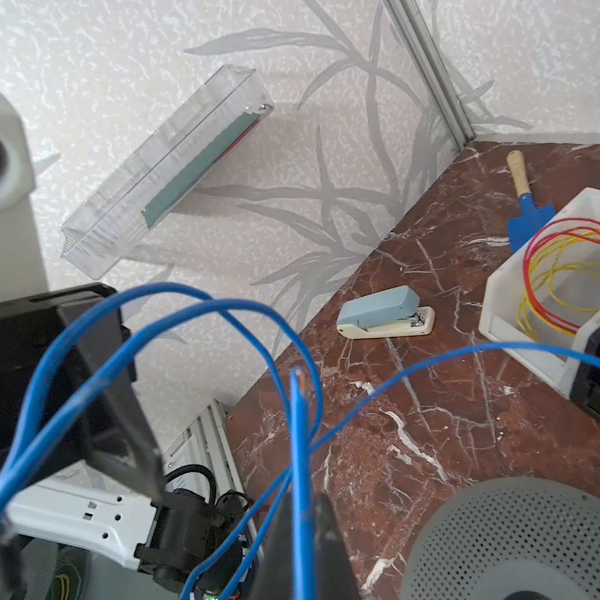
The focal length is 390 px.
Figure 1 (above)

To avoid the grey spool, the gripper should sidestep left.
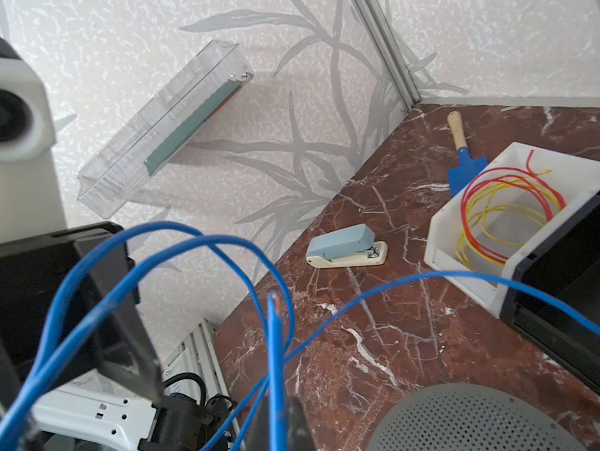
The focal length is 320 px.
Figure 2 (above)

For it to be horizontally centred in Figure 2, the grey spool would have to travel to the left.
